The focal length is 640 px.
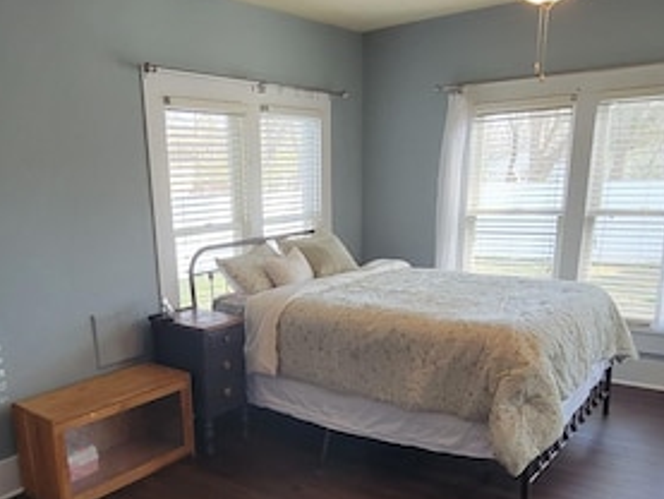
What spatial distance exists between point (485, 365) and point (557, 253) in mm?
2212

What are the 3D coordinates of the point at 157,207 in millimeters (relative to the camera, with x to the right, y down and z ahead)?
(-1004, -209, 3674)

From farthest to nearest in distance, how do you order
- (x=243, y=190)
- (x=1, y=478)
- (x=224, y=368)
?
(x=243, y=190) > (x=224, y=368) > (x=1, y=478)

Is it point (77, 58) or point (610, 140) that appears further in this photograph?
point (610, 140)

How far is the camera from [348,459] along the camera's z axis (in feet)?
11.0

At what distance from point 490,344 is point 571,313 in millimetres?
669

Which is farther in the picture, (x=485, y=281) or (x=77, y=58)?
(x=485, y=281)

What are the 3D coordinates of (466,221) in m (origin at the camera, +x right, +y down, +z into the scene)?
(1.01, -0.16, 5.16)

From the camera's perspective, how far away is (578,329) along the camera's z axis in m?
3.23

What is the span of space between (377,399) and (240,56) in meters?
2.40

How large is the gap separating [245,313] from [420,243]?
7.18 feet

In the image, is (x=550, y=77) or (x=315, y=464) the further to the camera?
(x=550, y=77)

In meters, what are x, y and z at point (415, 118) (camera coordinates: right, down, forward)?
(0.63, -0.95, 5.35)

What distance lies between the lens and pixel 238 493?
296cm

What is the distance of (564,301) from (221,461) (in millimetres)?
2003

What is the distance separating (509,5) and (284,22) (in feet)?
4.99

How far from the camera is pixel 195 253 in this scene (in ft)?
13.0

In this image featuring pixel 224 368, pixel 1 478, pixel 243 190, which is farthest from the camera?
pixel 243 190

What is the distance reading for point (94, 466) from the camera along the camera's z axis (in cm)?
296

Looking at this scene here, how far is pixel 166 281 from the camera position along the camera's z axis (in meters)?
3.76

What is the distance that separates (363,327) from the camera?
3.20m

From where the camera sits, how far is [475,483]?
121 inches

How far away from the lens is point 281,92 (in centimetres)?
465
